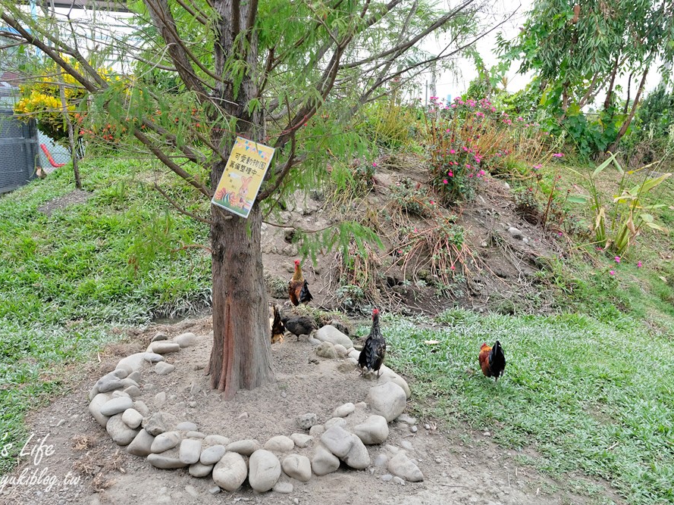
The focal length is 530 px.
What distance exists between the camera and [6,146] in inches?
318

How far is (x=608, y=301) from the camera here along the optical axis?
18.6 feet

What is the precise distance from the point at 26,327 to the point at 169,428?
2296 millimetres

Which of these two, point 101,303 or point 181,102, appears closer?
point 181,102

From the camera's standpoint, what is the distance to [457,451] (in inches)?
117

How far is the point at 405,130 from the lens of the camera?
743 centimetres

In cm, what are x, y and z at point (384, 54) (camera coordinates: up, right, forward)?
(99, 24, 264)

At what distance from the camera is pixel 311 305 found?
197 inches

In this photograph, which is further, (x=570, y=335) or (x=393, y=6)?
(x=570, y=335)

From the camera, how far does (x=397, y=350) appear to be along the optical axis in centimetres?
407

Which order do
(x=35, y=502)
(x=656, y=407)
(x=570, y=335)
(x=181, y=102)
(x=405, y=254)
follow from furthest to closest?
(x=405, y=254) → (x=570, y=335) → (x=656, y=407) → (x=35, y=502) → (x=181, y=102)

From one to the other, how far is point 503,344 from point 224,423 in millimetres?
2403

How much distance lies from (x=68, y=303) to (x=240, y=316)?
2597 mm

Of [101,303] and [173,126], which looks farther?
[101,303]

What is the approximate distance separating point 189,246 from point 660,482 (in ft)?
9.20

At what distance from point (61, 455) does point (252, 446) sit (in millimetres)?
1046

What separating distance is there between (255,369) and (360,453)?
2.64 ft

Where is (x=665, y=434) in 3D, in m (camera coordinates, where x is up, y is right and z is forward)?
(-1.09, 1.95, 3.20)

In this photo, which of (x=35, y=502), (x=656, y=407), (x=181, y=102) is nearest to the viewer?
(x=181, y=102)

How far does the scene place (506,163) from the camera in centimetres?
762

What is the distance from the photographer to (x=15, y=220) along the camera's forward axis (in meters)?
6.27

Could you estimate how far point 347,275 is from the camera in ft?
17.4

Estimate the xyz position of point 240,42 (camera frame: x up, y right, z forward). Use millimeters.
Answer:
(1018, -467, 2561)
